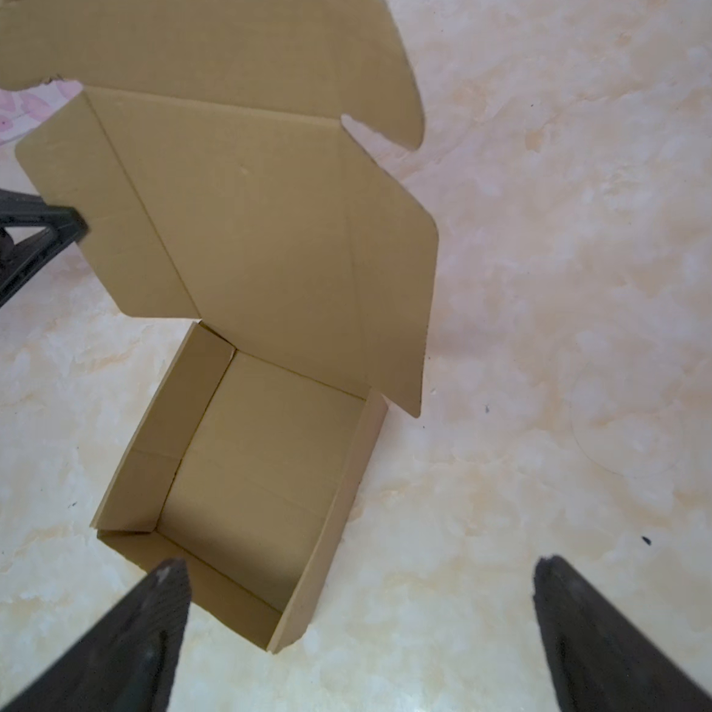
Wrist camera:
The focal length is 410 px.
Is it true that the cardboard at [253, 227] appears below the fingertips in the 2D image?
no
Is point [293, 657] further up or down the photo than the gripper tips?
down
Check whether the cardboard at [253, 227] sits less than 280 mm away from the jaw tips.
yes
